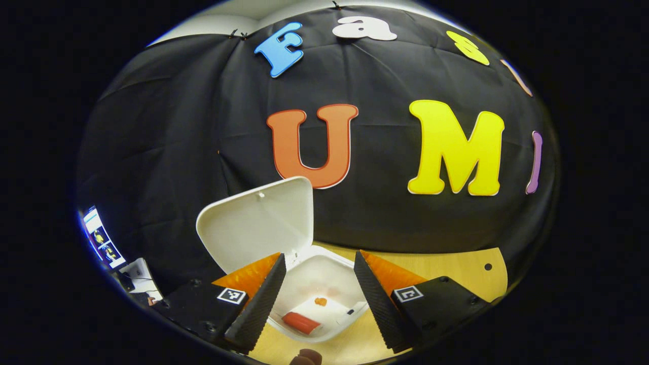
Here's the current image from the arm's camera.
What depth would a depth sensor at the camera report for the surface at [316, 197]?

Approximately 0.512m.

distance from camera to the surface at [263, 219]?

Approximately 0.211m.

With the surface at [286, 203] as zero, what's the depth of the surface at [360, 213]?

0.247m farther.

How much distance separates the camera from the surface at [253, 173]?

0.566m from the camera.

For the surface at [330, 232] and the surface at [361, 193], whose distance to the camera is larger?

The surface at [330, 232] is more distant.

